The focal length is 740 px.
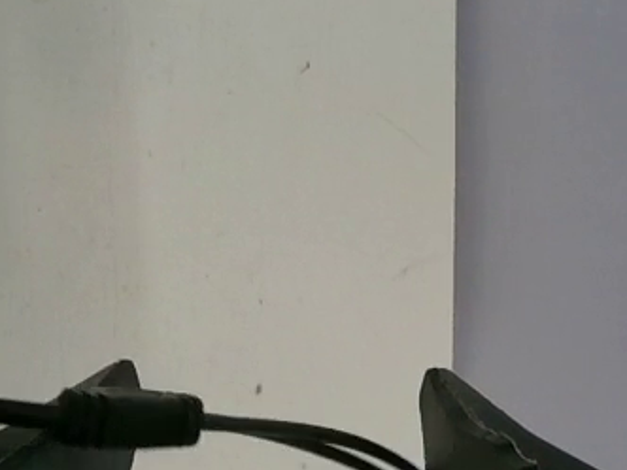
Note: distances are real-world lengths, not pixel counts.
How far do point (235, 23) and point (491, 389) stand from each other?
1.166 feet

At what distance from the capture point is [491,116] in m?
0.594

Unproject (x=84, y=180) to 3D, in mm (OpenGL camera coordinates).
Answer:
(-114, 27, -371)

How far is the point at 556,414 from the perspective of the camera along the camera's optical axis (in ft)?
1.856

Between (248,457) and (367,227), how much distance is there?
7.10 inches

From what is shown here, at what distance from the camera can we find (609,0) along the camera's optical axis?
52.9 centimetres

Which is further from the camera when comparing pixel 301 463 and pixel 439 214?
pixel 439 214

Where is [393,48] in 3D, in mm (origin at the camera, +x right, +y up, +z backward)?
(57, 132, -540)

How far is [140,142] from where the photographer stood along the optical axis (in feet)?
1.290

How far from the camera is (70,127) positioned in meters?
0.365

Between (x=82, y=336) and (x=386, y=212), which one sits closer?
(x=82, y=336)

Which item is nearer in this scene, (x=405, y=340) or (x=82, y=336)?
(x=82, y=336)

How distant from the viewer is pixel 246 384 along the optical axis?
45.1cm

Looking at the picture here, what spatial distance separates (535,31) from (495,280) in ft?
0.629

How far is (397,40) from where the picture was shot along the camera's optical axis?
21.40 inches

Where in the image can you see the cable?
[367,463]

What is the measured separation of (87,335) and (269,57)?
7.79 inches

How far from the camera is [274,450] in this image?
0.472 meters
